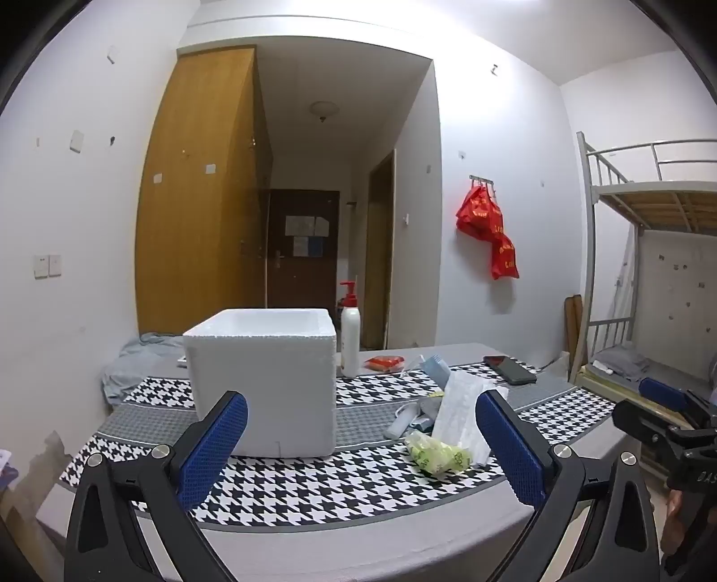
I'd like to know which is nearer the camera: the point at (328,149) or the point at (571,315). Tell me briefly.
The point at (571,315) is the nearer one.
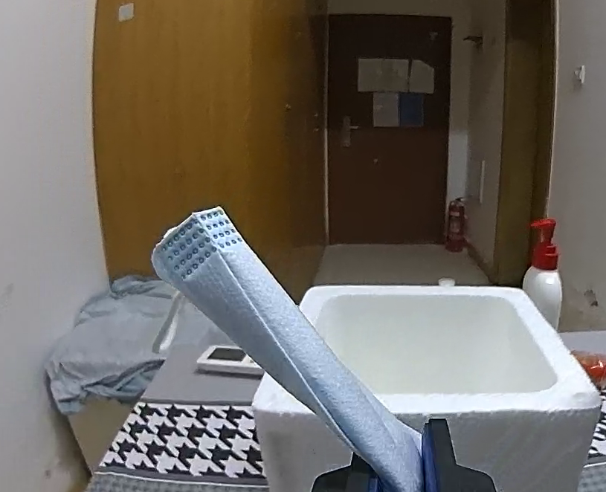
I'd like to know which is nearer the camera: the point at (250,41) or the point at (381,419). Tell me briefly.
The point at (381,419) is the nearer one.
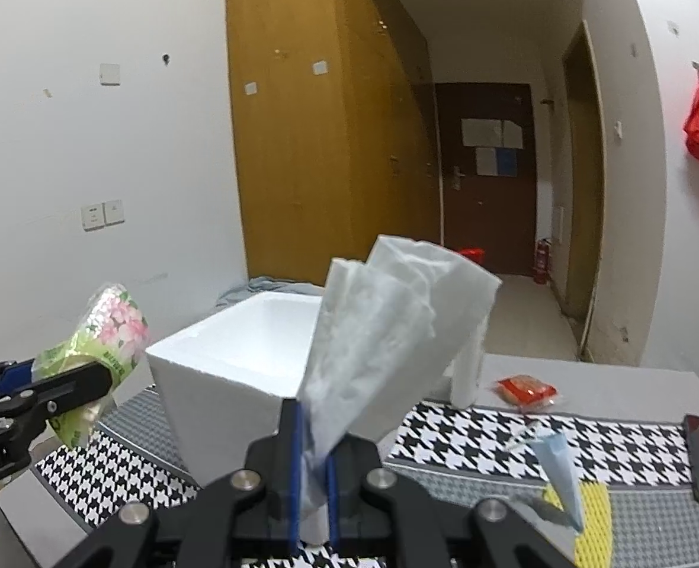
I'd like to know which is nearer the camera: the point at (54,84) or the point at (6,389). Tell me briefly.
The point at (6,389) is the nearer one.
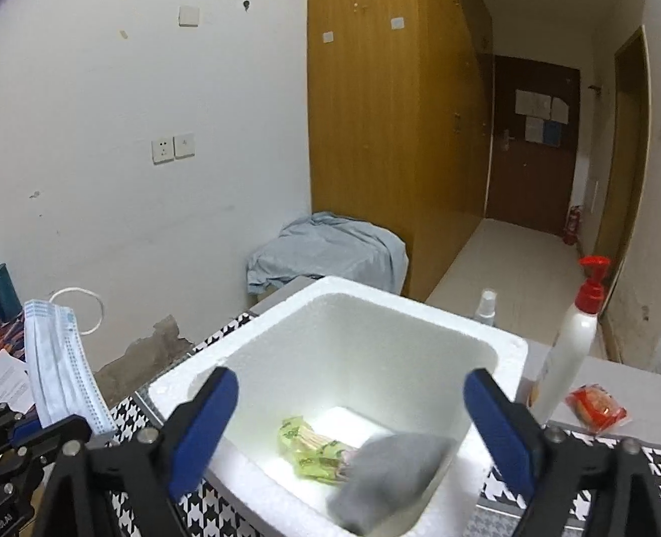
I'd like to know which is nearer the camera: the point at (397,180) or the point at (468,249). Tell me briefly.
The point at (397,180) is the nearer one.
